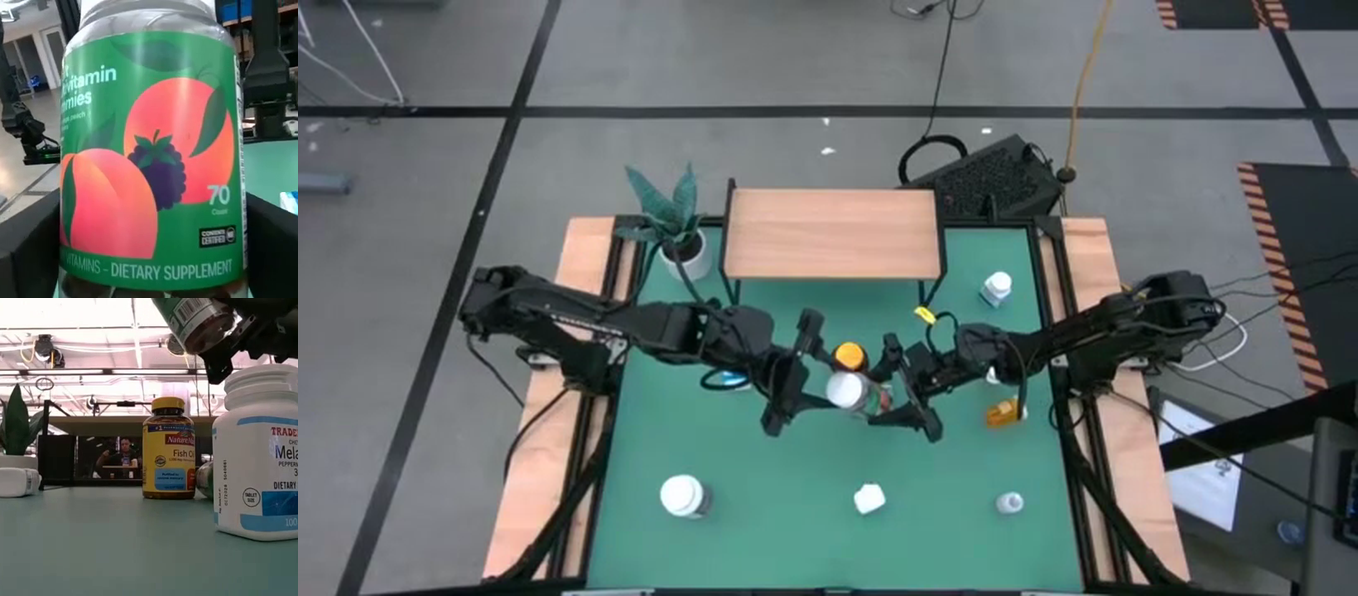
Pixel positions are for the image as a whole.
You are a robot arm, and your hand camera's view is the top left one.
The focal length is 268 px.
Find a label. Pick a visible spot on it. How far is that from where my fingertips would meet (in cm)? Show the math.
Where the fingertips would meet: at (144, 194), depth ≈ 10.9 cm
Label: at (151, 165), depth ≈ 6.9 cm
Forward = object depth − fingertip depth = 6.9 − 10.9 = -4.0 cm
Right of the fingertips ≈ -0.2 cm
Down from the fingertips ≈ -1.4 cm
Straight-line distance = √(forward² + right² + down²) = √((-4.0)² + (-0.2)² + (-1.4)²) = 4.2 cm
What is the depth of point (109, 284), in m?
0.068
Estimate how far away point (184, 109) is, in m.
0.070
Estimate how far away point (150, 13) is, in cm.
7.5
